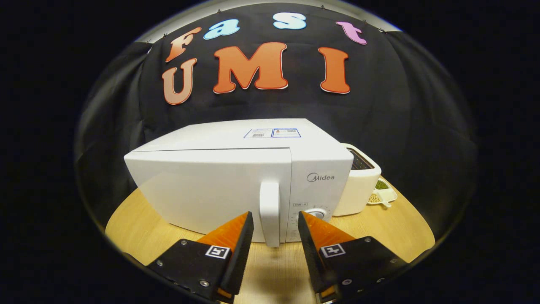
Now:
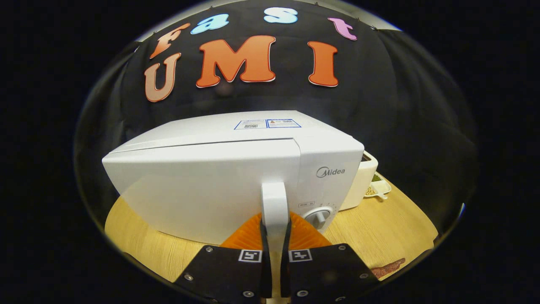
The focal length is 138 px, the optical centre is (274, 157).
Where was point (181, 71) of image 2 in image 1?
[198, 76]
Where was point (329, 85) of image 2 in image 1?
[341, 91]
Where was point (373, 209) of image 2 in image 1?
[376, 216]
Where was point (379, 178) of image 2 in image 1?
[387, 186]
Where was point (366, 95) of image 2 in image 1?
[378, 101]
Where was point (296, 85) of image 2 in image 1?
[309, 92]
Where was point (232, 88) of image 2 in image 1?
[247, 94]
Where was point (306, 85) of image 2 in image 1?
[318, 92]
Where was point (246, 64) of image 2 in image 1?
[259, 72]
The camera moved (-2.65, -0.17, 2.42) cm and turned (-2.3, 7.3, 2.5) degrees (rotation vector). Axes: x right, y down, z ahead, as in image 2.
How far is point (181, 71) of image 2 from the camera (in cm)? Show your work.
Same point in image 1: (198, 76)
Lens distortion: too large to triangulate
Depth by eye ≈ 41.8 cm
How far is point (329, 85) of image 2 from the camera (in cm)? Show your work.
Same point in image 1: (341, 91)
Lens distortion: too large to triangulate
Depth by eye ≈ 52.7 cm
